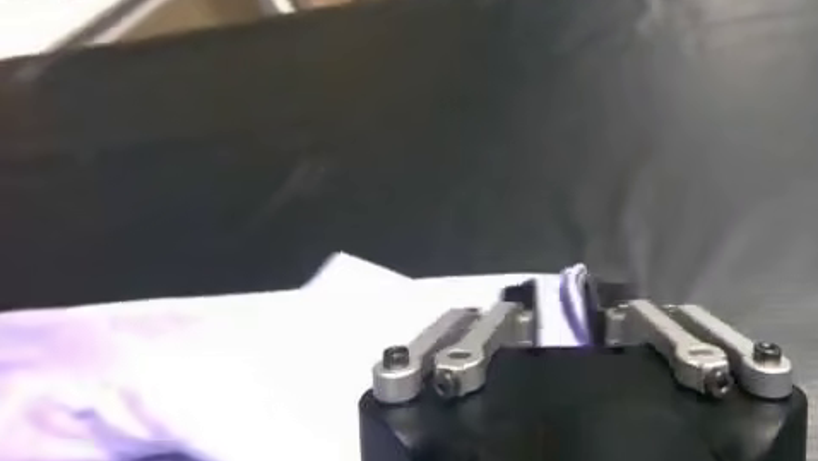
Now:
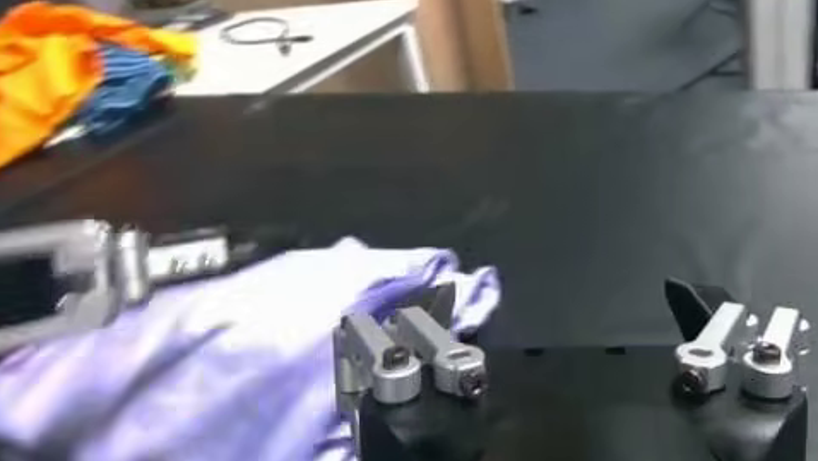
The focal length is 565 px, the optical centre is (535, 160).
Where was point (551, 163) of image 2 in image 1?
[393, 94]
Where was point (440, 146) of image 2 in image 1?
[257, 92]
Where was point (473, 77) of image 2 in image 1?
out of view
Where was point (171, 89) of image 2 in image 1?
out of view
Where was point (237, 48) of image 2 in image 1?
out of view
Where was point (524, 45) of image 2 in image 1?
out of view
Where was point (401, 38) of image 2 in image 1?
out of view
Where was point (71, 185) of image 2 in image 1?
out of view
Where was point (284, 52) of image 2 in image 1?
out of view
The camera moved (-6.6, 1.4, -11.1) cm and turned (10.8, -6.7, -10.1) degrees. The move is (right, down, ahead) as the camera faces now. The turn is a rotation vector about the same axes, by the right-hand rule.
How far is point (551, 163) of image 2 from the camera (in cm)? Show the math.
In image 1: (393, 94)
Lens distortion: small
With the camera's turn undone = (393, 94) rotated by (-10.8, 6.7, 10.1) degrees = (466, 183)
Disparity in x = 466 - 551 = -85 px
Pixels from centre = 466 - 535 = -69 px
Depth = (focal length * move right - pixels from centre * move ahead) / disparity = (565 * (-6.6) - (-69) * (-11.1)) / (-85) = (-3729 - 765.9) / (-85) = -4494.9 / (-85) = 52.9 cm
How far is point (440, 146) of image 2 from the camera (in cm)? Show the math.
In image 1: (257, 92)
Lens distortion: small
With the camera's turn undone = (257, 92) rotated by (-10.8, 6.7, 10.1) degrees = (343, 160)
Disparity in x = 343 - 440 = -97 px
Pixels from centre = 343 - 535 = -192 px
Depth = (focal length * move right - pixels from centre * move ahead) / disparity = (565 * (-6.6) - (-192) * (-11.1)) / (-97) = (-3729 - 2131.2) / (-97) = -5860.2 / (-97) = 60.4 cm
